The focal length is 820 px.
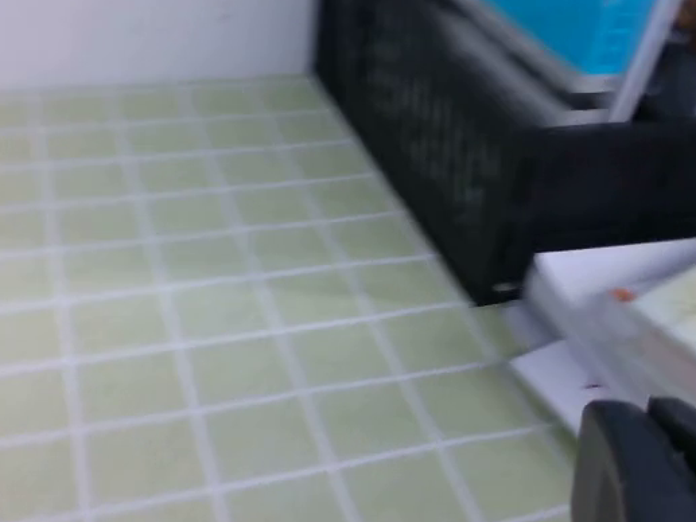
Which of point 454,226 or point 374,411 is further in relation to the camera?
point 454,226

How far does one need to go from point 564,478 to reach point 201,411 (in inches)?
6.29

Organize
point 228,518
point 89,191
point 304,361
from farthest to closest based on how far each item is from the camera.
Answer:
point 89,191, point 304,361, point 228,518

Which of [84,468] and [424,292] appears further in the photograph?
[424,292]

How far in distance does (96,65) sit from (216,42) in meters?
0.084

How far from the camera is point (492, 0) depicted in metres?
0.408

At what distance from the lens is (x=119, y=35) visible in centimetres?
55.6

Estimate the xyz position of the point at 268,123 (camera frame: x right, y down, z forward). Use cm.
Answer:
(-5.5, -9.5, 56.0)

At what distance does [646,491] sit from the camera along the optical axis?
0.293 feet

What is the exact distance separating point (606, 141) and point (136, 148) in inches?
11.32

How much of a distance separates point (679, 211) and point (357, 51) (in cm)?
22.1

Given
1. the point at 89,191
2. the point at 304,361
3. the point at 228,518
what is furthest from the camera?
the point at 89,191

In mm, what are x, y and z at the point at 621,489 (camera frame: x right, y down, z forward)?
(30, 25, 93)

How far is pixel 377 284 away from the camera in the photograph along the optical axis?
0.442 meters

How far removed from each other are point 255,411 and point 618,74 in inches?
8.64

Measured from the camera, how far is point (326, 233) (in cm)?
47.2

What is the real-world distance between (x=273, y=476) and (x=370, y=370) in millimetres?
77

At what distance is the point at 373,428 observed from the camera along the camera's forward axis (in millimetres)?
364

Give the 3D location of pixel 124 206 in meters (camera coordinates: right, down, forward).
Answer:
(-0.128, -0.031, 0.468)

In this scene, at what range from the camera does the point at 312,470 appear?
342mm

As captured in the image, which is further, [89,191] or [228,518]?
[89,191]

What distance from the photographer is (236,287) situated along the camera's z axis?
16.80 inches

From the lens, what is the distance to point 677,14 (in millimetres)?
425
